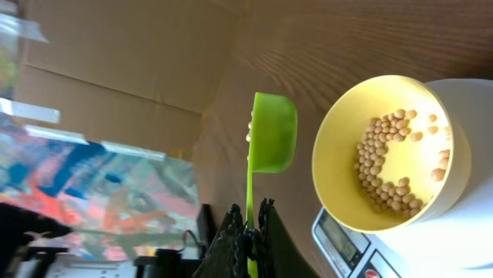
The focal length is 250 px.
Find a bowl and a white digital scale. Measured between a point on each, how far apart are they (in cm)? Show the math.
Bowl: at (389, 93), depth: about 20.2 cm
White digital scale: at (439, 248), depth: about 17.2 cm
Difference across the image: about 11.4 cm
Depth difference = 20.2 - 17.2 = 3.0 cm
Total distance = sqrt(difference across the image^2 + depth difference^2) = sqrt(11.4^2 + 3.0^2) = 11.8 cm
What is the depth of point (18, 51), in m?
0.730
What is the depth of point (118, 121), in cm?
89.5
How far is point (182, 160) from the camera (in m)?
1.035
